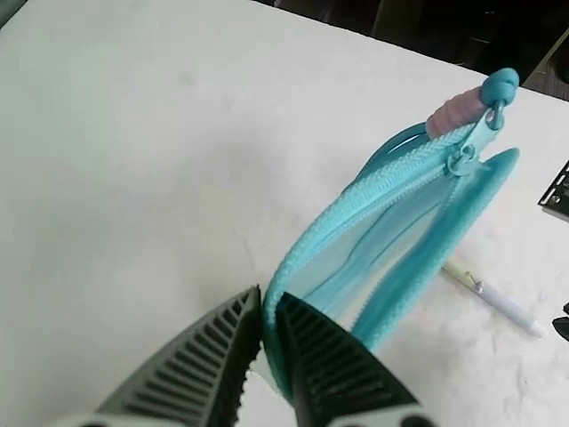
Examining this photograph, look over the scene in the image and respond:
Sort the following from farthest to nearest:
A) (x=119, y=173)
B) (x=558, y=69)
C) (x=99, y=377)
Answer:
1. (x=558, y=69)
2. (x=119, y=173)
3. (x=99, y=377)

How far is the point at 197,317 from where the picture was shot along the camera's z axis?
330 millimetres

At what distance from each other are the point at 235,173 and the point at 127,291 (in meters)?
0.142

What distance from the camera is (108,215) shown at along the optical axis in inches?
14.35

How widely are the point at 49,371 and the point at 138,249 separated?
0.371 feet

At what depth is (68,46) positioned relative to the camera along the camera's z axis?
445mm

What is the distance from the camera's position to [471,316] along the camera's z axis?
339 mm

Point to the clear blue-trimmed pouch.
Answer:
(391, 221)

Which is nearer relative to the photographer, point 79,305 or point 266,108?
point 79,305

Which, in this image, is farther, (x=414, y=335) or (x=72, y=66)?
(x=72, y=66)

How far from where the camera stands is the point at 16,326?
1.059ft

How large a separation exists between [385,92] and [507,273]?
21.8 cm

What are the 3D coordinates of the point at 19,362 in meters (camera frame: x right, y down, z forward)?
(-0.206, 0.114, 0.312)

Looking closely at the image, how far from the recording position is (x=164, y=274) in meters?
0.344

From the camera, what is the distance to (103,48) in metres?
0.445

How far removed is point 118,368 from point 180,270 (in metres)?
0.087

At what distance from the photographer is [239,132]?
406 mm

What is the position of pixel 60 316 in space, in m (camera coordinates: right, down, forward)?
(-0.182, 0.082, 0.328)
